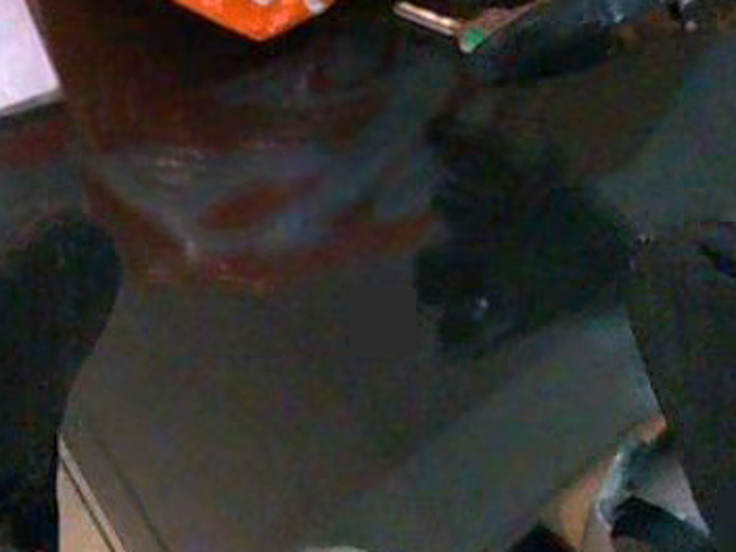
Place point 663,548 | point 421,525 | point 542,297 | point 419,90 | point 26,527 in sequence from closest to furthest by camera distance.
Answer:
point 26,527 < point 421,525 < point 542,297 < point 419,90 < point 663,548

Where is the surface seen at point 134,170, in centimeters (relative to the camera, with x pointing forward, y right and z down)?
(31.7, -8.9, -4.0)

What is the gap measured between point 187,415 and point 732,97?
9.92 inches

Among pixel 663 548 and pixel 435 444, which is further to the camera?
pixel 663 548

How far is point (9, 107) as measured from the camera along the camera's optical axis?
319 millimetres

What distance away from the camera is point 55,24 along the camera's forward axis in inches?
13.45

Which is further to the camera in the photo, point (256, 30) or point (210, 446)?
point (256, 30)

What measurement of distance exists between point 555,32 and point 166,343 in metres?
0.163

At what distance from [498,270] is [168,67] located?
15.6 centimetres

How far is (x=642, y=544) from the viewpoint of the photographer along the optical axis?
50.7 centimetres

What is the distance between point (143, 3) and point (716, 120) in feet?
0.797

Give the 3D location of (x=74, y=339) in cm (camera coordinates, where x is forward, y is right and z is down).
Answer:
(8.9, -3.1, 0.7)

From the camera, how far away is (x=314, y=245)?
310 mm

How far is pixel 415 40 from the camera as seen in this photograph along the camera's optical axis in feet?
1.168

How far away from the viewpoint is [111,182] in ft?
1.027

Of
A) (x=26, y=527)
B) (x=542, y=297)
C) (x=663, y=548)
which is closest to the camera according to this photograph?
(x=26, y=527)

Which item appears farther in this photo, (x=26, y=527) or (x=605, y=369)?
(x=605, y=369)

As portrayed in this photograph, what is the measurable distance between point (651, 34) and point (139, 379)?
0.194 m

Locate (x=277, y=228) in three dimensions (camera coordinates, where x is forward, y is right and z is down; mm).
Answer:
(312, -34, -17)

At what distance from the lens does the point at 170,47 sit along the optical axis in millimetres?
344

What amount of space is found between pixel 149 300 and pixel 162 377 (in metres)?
0.029

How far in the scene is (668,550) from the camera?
494 mm

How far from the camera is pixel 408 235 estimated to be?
316mm
